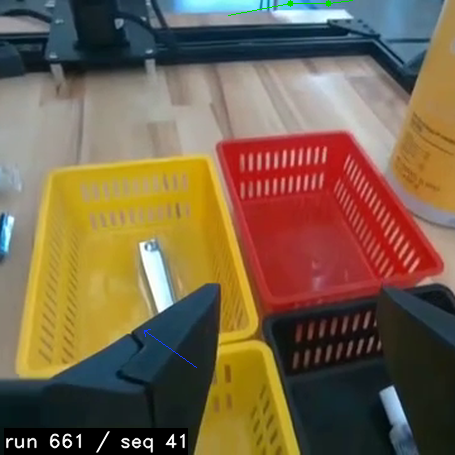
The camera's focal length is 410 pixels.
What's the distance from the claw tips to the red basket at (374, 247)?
21 centimetres.
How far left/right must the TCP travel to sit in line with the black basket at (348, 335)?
Approximately 3 centimetres to the right.
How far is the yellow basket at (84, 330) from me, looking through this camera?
Roughly 26 centimetres from the viewpoint.
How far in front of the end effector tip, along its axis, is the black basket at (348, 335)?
Still 10 centimetres.
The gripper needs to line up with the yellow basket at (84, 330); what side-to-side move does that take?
13 centimetres to the left, roughly.
